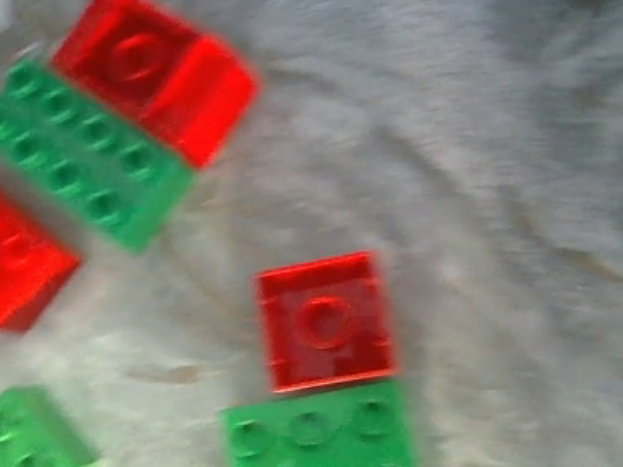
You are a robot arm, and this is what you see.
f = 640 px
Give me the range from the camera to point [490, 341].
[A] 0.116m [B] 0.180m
[B]
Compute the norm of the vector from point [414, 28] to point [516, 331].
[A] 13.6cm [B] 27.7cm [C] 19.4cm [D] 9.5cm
[D]
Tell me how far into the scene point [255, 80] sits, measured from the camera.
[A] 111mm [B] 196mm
[B]
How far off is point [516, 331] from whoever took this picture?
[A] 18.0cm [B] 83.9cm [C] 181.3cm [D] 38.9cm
[A]
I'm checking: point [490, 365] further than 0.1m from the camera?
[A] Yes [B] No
[A]
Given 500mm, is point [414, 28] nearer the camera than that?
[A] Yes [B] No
[A]
